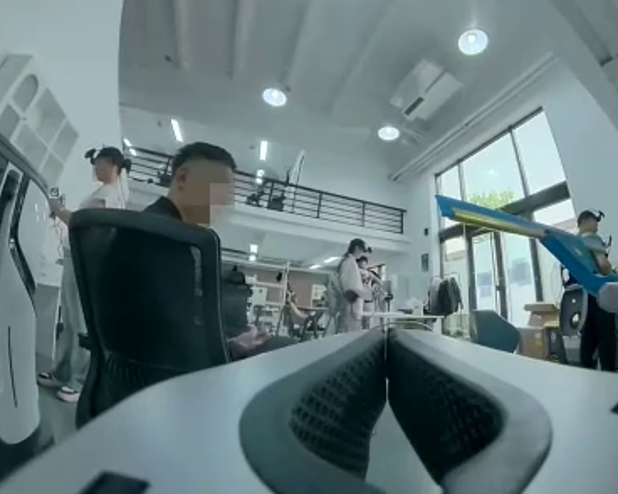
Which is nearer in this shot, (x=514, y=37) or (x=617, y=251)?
(x=617, y=251)

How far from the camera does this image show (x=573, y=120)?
7.846ft

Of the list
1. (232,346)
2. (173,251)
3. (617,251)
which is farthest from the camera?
(617,251)

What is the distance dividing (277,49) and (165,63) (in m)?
2.775

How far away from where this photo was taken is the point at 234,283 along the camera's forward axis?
13.367 ft

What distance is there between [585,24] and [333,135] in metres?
5.858

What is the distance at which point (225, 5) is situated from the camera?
11.858ft

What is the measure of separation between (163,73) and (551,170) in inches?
337.89

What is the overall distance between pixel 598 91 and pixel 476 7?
2.895m

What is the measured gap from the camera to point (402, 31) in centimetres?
323.7

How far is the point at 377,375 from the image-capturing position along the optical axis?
0.107 m

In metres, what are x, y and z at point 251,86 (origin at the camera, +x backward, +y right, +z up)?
(-5.409, -1.541, 3.656)

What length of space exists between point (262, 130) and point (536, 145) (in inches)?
246.13

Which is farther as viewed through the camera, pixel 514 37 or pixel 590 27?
pixel 514 37

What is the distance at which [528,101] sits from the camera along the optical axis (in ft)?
10.740

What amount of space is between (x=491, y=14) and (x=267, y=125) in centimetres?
527.6

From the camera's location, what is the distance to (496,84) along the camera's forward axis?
137.20 inches

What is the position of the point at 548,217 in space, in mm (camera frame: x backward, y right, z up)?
(-3315, 4329, 405)

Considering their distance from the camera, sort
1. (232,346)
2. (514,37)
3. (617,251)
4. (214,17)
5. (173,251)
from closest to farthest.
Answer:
(173,251)
(232,346)
(617,251)
(514,37)
(214,17)

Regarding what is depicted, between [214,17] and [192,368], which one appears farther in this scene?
[214,17]

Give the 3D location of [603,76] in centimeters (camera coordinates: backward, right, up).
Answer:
(-85.5, 230.0, 135.0)

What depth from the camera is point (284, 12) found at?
11.740 feet

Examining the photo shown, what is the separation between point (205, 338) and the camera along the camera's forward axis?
56.7 cm
